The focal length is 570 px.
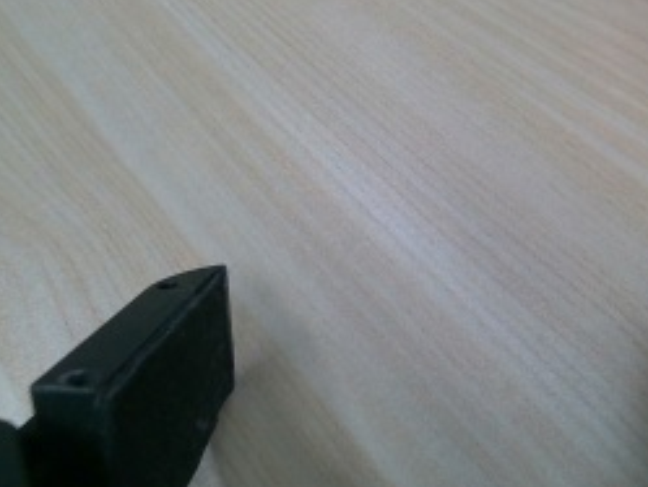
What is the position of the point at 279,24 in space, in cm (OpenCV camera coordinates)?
(-1.1, -5.7, 15.1)

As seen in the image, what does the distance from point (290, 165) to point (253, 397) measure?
5.1cm

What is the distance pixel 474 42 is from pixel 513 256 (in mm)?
61

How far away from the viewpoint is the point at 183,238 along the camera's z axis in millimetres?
122

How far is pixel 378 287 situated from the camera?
110mm

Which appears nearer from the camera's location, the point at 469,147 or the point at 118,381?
the point at 118,381

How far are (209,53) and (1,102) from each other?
0.051m

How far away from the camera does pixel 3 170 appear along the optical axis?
0.450 ft

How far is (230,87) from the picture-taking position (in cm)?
14.2

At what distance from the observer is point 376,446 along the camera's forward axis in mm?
96

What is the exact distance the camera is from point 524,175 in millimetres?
119

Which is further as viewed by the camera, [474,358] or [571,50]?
[571,50]

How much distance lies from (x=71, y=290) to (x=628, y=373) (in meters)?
0.108

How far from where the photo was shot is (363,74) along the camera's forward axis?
13.9cm

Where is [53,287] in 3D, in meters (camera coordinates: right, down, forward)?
(-0.053, 0.009, 0.120)

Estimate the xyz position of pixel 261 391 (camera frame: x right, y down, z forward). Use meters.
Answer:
(-0.011, 0.027, 0.104)

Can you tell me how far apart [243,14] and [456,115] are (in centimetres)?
6.5

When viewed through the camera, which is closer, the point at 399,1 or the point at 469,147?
the point at 469,147

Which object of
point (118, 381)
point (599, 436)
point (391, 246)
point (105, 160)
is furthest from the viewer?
point (105, 160)

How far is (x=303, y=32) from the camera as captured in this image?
5.86 inches

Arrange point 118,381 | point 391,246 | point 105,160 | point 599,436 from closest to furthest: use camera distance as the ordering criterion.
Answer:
point 118,381 → point 599,436 → point 391,246 → point 105,160

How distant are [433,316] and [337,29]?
82 millimetres

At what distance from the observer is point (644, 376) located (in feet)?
0.310
